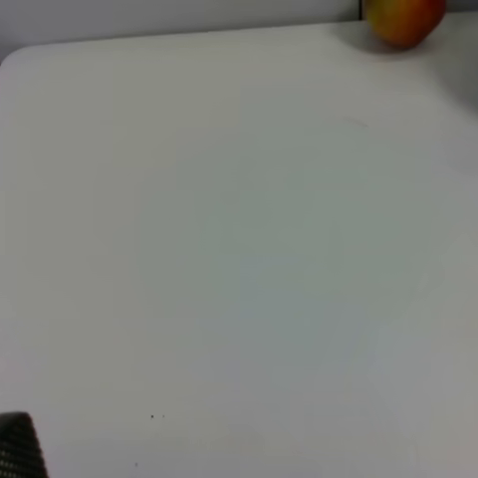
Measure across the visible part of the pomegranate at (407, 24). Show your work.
Real size ≈ 6.2 cm
Endpoints: (369, 24), (437, 24)
Size in the image = 437 - 369 = 68 px
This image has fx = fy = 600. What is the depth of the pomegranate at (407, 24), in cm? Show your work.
Depth = focal length * real size / size in the image = 600 * 6.2 / 68 = 54.7 cm
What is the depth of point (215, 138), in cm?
51.8
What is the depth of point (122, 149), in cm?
51.6
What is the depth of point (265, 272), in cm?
42.2
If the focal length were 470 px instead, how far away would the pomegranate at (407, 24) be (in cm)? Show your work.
Depth = focal length * real size / size in the image = 470 * 6.2 / 68 = 42.9 cm
